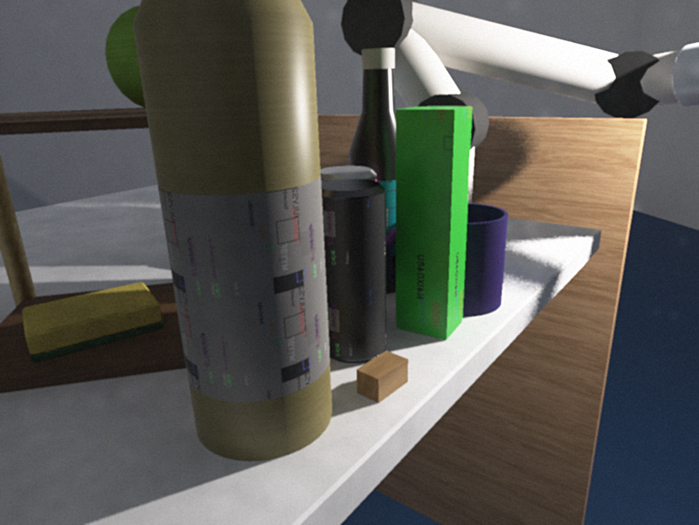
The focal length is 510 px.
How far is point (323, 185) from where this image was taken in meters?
0.371

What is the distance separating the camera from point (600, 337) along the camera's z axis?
0.897m

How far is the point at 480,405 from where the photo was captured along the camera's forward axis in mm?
1094

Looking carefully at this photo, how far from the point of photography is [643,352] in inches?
79.43

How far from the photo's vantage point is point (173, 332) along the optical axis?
1.435 ft

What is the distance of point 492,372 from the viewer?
105.3cm

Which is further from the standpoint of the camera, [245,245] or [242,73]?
[245,245]

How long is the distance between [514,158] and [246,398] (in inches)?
29.74

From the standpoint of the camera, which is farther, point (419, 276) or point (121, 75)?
point (419, 276)

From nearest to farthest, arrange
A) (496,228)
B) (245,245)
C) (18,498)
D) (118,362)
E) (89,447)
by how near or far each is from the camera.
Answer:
(245,245) < (18,498) < (89,447) < (118,362) < (496,228)

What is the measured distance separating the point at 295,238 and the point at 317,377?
88 mm

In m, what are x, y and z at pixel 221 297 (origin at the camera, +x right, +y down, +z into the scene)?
(-0.065, 0.018, 0.261)

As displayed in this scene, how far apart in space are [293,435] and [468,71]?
531mm

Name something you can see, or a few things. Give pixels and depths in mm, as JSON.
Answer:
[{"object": "can", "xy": [355, 268], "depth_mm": 364}, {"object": "block", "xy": [382, 376], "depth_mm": 341}, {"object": "sponge", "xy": [90, 320], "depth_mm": 409}, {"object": "box", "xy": [431, 217], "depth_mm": 397}]

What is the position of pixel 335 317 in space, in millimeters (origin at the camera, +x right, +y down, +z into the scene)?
(-10, 40, 380)

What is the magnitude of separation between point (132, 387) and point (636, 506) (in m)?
1.391

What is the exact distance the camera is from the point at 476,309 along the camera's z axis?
0.462 metres

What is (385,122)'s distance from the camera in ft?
1.555
